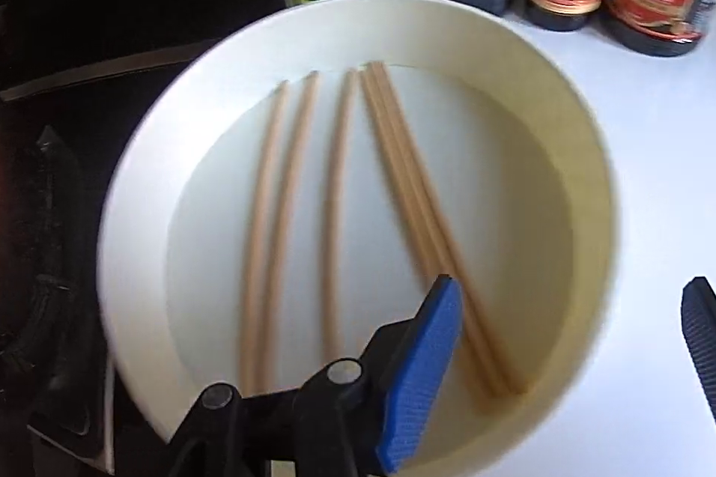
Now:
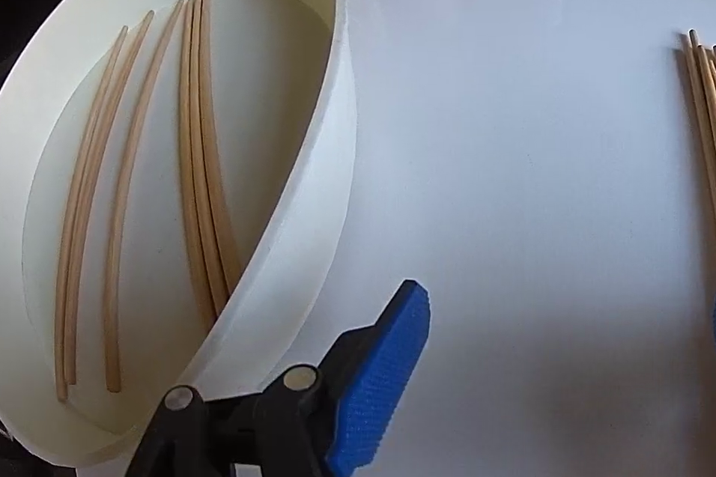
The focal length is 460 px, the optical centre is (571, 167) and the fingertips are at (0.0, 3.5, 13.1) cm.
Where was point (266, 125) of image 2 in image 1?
[488, 200]
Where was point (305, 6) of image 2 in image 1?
[494, 100]
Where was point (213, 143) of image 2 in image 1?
[436, 206]
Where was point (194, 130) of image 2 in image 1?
[415, 195]
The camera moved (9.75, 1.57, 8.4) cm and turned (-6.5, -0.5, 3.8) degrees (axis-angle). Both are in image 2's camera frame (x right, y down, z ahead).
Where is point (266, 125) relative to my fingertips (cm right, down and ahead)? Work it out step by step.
Match in image 1: (488, 200)
Lens distortion: too large to triangulate
Estimated depth ≈ 17.8 cm
Right of the camera ≈ -14.2 cm
Down from the camera ≈ -2.0 cm
Offset = (right, down, depth) - fingertips = (-14.2, -2.0, 17.8) - (0.0, 3.5, 13.1) = (-14.2, -5.5, 4.7) cm
Between the fingers? no
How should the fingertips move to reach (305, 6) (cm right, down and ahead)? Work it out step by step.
Match in image 1: (494, 100)
Lens distortion: too large to triangulate
Estimated depth ≈ 21.2 cm
Right of the camera ≈ -14.7 cm
Down from the camera ≈ -8.9 cm
Offset = (right, down, depth) - fingertips = (-14.7, -8.9, 21.2) - (0.0, 3.5, 13.1) = (-14.7, -12.4, 8.1) cm
Between the fingers? no
